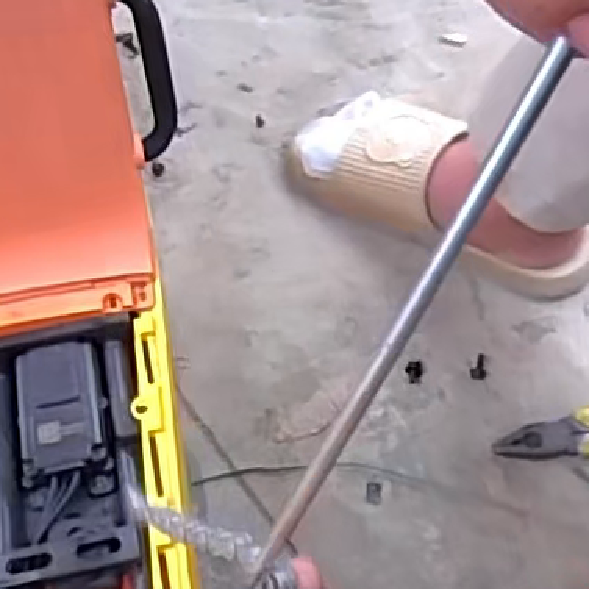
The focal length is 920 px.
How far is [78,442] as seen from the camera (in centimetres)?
63.7

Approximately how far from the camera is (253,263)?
82.9cm

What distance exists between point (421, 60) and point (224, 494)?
457 millimetres

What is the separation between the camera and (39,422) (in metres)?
0.640

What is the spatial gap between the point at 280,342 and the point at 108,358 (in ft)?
0.579

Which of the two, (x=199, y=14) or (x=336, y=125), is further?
(x=199, y=14)

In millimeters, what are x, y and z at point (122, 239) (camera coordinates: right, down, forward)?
(-129, -41, 678)

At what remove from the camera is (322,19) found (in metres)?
0.923

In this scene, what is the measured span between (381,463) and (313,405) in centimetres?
7.3

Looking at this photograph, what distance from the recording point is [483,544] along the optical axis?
2.423 ft

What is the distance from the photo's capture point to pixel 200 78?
2.931ft

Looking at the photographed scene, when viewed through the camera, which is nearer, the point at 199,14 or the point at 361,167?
the point at 361,167

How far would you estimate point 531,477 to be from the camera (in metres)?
0.747

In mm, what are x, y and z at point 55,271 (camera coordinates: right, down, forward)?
(-177, -17, 667)

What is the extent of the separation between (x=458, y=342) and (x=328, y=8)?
1.231ft

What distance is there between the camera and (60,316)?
2.184ft

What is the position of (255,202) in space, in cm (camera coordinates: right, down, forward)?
(-3.7, -8.6, 84.8)

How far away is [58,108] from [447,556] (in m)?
0.450

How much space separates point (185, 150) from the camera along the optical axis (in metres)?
0.868

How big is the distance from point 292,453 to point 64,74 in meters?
0.356

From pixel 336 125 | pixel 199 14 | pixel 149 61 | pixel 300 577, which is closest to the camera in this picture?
pixel 300 577

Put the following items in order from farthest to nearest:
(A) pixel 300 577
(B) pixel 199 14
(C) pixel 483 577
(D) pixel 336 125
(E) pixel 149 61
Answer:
(B) pixel 199 14
(D) pixel 336 125
(C) pixel 483 577
(E) pixel 149 61
(A) pixel 300 577

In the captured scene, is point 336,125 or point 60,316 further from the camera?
point 336,125
